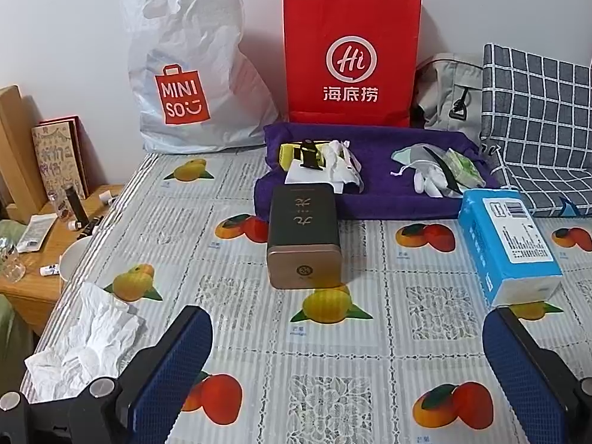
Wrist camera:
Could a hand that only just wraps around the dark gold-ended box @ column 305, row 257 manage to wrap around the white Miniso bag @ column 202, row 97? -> no
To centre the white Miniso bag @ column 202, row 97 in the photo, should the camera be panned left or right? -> left
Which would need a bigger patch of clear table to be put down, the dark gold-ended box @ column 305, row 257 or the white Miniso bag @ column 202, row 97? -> the white Miniso bag
